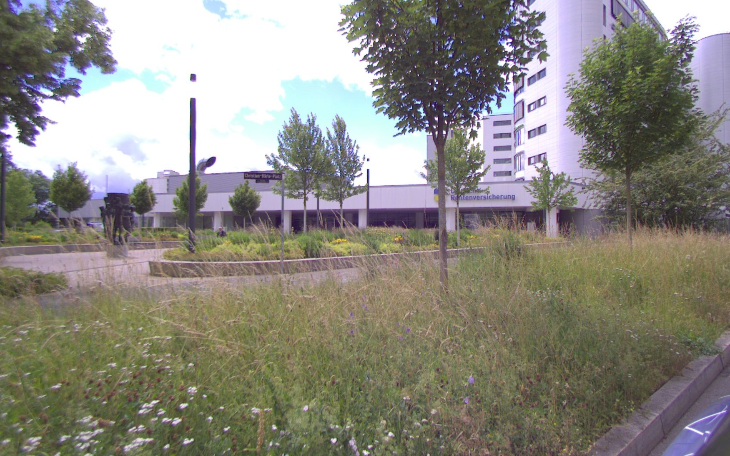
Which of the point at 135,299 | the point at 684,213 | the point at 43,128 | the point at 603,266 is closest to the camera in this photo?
the point at 603,266

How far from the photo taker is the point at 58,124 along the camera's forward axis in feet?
38.8

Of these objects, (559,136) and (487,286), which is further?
(559,136)

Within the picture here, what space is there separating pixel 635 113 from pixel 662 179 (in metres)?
9.44

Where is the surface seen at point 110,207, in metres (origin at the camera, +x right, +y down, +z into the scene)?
(-13.53, -1.06, 22.00)

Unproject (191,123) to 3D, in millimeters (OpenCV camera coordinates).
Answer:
(-5660, -3294, 13525)

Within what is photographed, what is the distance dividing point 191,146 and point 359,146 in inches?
439

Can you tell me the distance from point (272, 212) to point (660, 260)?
52106 millimetres

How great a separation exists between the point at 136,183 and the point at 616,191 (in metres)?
37.2

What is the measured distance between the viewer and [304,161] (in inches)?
834

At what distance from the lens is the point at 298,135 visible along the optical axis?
19412 millimetres

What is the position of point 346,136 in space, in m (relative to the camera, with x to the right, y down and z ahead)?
(-1.07, -4.97, 23.42)

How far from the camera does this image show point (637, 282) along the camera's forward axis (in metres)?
6.82

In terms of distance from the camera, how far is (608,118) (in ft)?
37.8

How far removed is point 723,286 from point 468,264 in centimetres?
427

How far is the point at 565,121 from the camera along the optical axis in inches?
482

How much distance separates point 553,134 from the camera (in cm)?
4768

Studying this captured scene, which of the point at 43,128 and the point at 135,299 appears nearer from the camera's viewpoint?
the point at 135,299

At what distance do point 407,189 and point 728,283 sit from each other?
36987 millimetres

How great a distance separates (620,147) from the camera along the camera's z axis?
1229cm

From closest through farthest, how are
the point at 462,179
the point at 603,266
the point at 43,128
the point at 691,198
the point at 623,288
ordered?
the point at 623,288 → the point at 603,266 → the point at 43,128 → the point at 691,198 → the point at 462,179

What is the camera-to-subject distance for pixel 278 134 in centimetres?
2064

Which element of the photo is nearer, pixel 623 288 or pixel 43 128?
pixel 623 288
